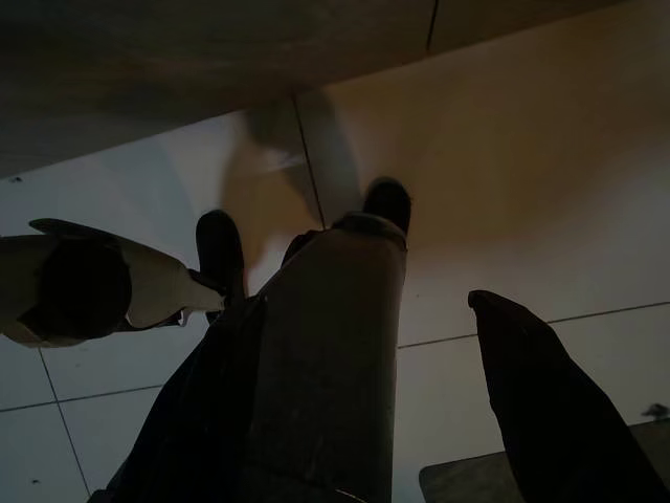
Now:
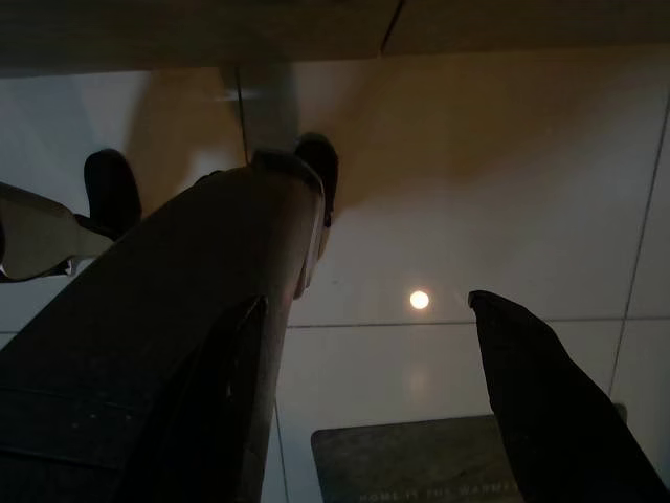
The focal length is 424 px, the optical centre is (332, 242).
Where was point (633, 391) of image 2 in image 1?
out of view
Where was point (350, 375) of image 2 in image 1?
[450, 399]
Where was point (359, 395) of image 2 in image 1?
[464, 421]
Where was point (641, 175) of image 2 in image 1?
out of view
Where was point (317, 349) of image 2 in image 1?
[410, 374]
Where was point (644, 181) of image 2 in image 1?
out of view
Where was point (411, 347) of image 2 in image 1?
hidden
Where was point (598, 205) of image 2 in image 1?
out of view
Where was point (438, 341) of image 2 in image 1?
hidden
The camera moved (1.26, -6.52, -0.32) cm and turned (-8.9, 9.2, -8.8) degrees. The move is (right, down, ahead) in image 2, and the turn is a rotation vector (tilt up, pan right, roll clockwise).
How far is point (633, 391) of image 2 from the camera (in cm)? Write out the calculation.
In image 1: out of view, so can't triangulate
Depth ≈ 68.1 cm
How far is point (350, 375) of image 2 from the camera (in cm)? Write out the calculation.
In image 1: (450, 399)
Lens distortion: small
With the camera's turn undone = (450, 399) rotated by (8.9, -9.2, 8.8) degrees = (357, 335)
Shift in y = 335 − 375 = -40 px
Pixels from centre = 335 − 242 = 93 px
Depth = (focal length × move down − pixels from centre × move ahead) ÷ shift = (424 × (-6.52) − 93 × (-0.32)) ÷ (-40) = (-2764.48 − (-29.76)) ÷ (-40) = -2734.72 ÷ (-40) = 68.4 cm
